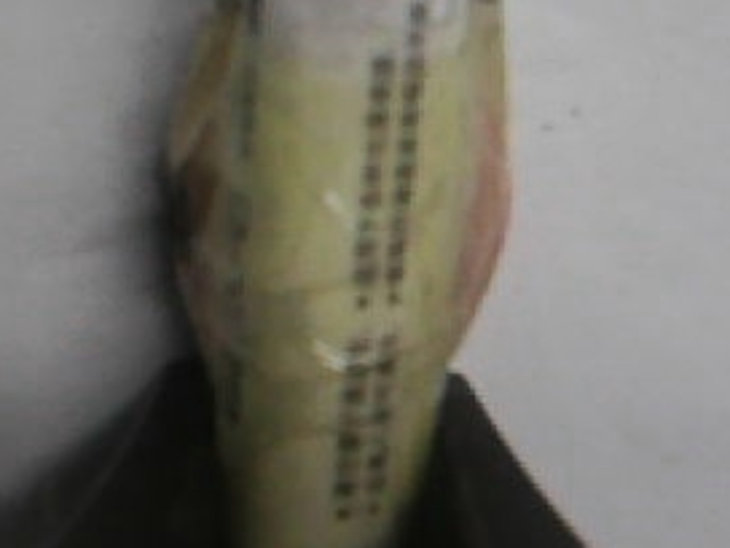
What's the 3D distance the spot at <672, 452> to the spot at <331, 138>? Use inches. roughly 2in
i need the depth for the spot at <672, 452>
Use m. It's roughly 0.13m from the lens.
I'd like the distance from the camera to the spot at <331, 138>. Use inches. It's 3in away.
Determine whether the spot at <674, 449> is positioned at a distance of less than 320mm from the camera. Yes
